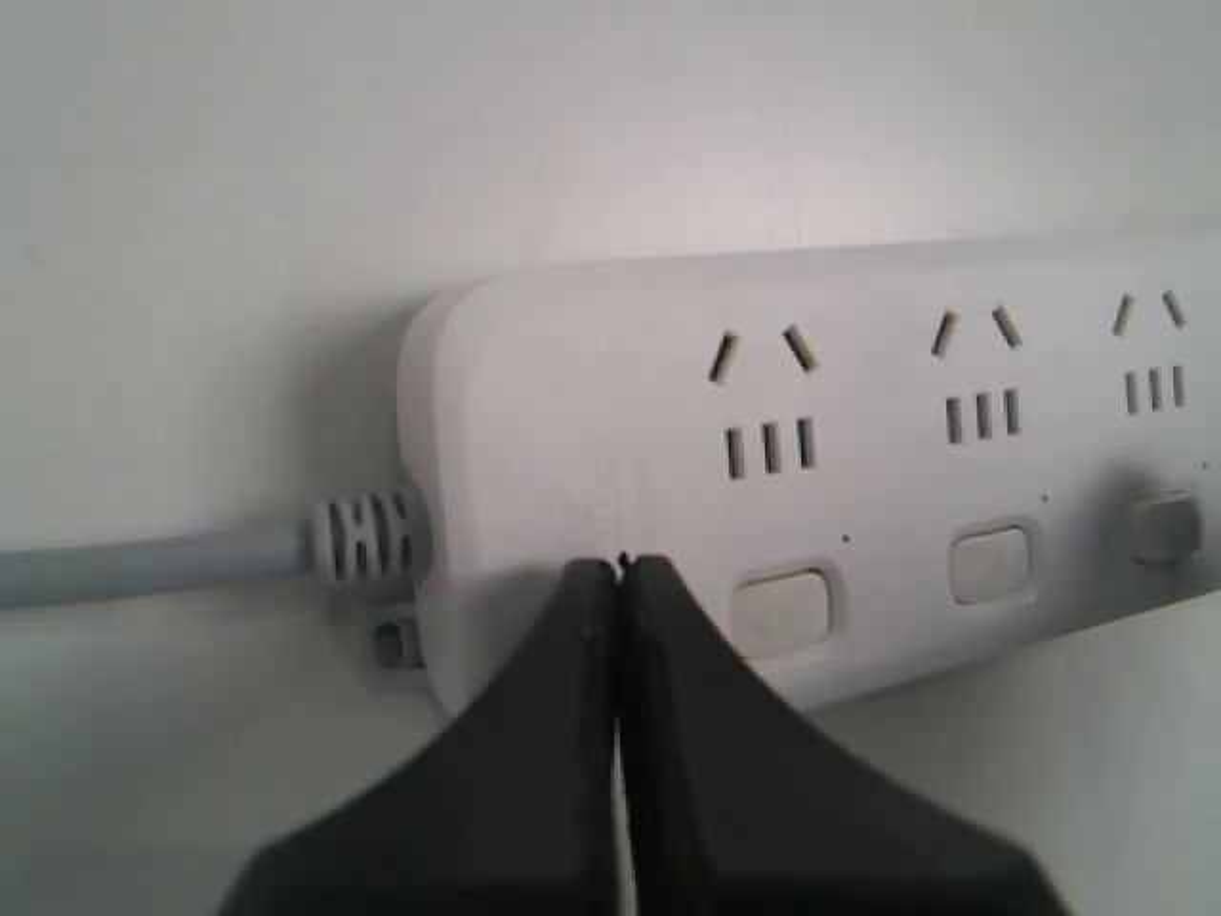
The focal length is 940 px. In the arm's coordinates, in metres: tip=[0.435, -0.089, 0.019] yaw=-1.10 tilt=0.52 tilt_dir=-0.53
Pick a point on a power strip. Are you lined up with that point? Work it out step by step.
Power strip: at (912, 458)
Going straight down, the gripper lands at: (514, 589)
Error right in the picture ≈ 0.058 m
Error up in the picture ≈ 0.022 m
Picture right, in the arm's axes = (cos(yaw), sin(yaw)) = (cos(-1.10), sin(-1.10)) = (0.454, -0.891)
Picture up, in the arm's axes = (-sin(yaw), cos(yaw)) = (0.891, 0.454)
Move = error right × picture right + error up × picture up = 0.058 × (0.454, -0.891) + 0.022 × (0.891, 0.454) = (0.046, -0.042) m
New position = tip + move = (0.435, -0.089) + (0.046, -0.042) = (0.481, -0.131) m
Distance to move = √(0.046² + (-0.042)²) = 0.062 m
Lined up (within 0.02 m)? 0.062 ≥ 0.02, so no
